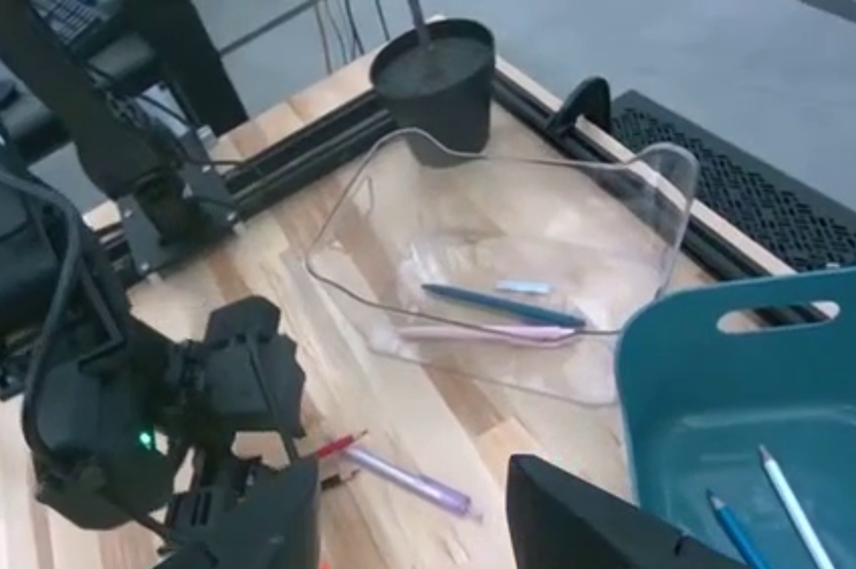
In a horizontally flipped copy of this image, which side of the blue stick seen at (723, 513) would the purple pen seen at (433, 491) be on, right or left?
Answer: Right.
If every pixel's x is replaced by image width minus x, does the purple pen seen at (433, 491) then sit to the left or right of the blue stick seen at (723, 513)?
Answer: Right.
